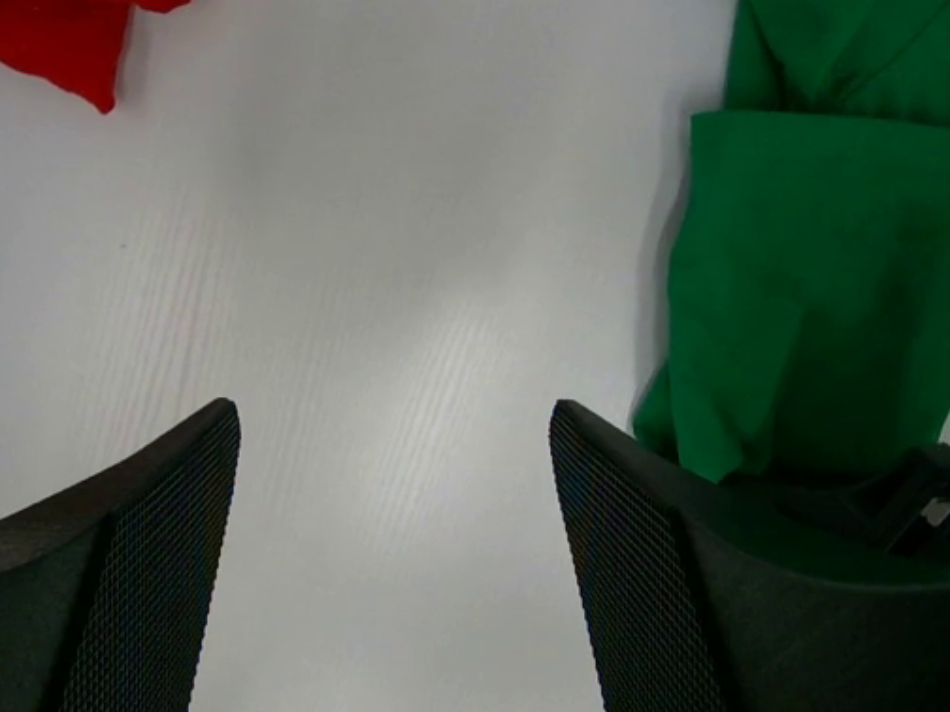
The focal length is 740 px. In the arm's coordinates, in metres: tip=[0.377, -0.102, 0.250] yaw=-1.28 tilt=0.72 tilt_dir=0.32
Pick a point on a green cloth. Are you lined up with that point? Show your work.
Green cloth: at (845, 234)
Where the gripper would land, going straight down: (406, 298)
Gap right in the image ≈ 0.206 m
Gap up in the image ≈ 0.034 m
Image right, in the arm's axes = (cos(yaw), sin(yaw)) = (cos(-1.28), sin(-1.28)) = (0.287, -0.958)
Image up, in the arm's axes = (-sin(yaw), cos(yaw)) = (0.958, 0.287)
Move = gap right × image right + gap up × image up = 0.206 × (0.287, -0.958) + 0.034 × (0.958, 0.287) = (0.092, -0.188) m
New position = tip + move = (0.377, -0.102) + (0.092, -0.188) = (0.469, -0.290) m
Length of the move = √(0.092² + (-0.188)²) = 0.209 m
Lined up (within 0.02 m)? 0.209 ≥ 0.02, so no
